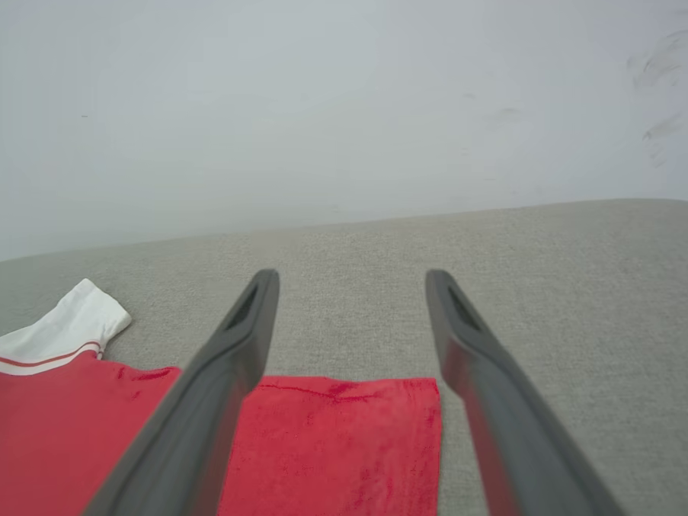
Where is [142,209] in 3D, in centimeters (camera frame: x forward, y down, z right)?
(69.0, -9.0, -37.5)

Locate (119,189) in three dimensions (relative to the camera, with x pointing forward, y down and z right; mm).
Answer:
(673, -125, -408)

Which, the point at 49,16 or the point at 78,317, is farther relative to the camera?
the point at 49,16

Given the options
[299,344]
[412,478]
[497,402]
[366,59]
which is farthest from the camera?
[366,59]

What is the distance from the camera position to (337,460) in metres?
0.21

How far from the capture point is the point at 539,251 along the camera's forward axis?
1.128ft

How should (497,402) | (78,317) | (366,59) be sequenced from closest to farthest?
(497,402) < (78,317) < (366,59)

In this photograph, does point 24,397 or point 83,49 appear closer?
point 24,397

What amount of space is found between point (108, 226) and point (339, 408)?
0.69m

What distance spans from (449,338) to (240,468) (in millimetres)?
192

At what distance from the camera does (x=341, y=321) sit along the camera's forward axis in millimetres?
306

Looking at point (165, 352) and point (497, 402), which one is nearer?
point (497, 402)

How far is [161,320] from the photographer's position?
351 mm

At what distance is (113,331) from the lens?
0.34 m

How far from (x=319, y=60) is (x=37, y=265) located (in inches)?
19.96

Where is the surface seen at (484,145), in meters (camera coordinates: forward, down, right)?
(0.541, -0.166, 0.206)

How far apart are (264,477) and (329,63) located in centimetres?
49.6

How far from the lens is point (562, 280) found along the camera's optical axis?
0.997 feet

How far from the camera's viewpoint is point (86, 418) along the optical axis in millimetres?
265

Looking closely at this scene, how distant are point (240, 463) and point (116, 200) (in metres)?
0.63

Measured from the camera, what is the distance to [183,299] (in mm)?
376

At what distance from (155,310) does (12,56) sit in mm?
536

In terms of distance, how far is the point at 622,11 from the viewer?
0.43m
